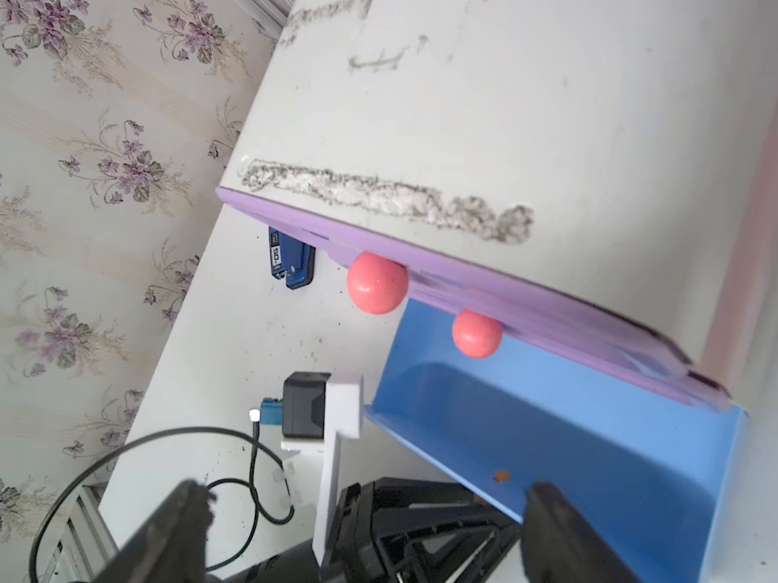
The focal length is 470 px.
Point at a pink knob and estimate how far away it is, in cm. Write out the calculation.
Location: (376, 277)
Endpoints: (348, 273), (404, 297)
Size in pixels = √((404 - 348)² + (297 - 273)²) = 61 px
Actual size ≈ 2.2 cm
Distance = focal length × actual size / size in pixels = 470 × 2.2 / 61 = 17.0 cm
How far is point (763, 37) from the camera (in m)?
0.104
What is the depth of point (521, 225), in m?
0.109
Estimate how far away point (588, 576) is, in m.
0.069
